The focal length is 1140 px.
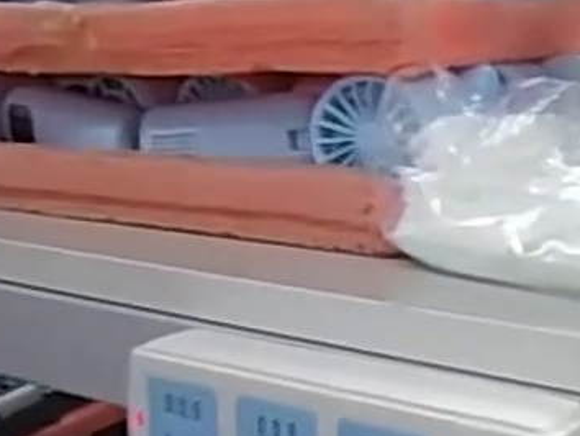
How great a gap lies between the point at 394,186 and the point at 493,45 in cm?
11.7

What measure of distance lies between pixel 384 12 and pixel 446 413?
0.171 meters

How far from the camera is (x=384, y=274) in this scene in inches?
16.78

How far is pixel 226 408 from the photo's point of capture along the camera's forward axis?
0.392 metres

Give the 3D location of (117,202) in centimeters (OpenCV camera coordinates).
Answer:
(-8.1, -0.8, 55.1)

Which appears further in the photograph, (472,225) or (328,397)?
(472,225)

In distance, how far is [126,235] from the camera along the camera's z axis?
53.5 cm

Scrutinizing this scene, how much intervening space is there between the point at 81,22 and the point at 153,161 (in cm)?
7.2

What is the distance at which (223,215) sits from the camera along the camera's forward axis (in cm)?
51.3

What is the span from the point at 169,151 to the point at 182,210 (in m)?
0.031

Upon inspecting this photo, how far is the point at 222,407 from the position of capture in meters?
0.392

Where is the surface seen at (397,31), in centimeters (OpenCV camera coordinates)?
(4.1, -7.2, 43.4)

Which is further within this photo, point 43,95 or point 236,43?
point 43,95

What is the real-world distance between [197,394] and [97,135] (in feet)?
0.672

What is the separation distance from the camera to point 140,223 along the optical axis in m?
0.535

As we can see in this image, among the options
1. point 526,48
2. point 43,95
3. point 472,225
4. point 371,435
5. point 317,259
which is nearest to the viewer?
point 371,435

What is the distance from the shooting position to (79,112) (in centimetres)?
58.6

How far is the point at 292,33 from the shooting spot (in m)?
0.466

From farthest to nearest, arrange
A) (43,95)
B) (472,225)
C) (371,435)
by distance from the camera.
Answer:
(43,95), (472,225), (371,435)

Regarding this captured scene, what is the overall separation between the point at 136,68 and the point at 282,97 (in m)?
0.067

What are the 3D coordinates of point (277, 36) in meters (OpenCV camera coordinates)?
(-0.005, -0.075, 0.469)

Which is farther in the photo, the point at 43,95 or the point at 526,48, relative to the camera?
the point at 43,95

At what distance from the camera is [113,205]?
0.553 metres
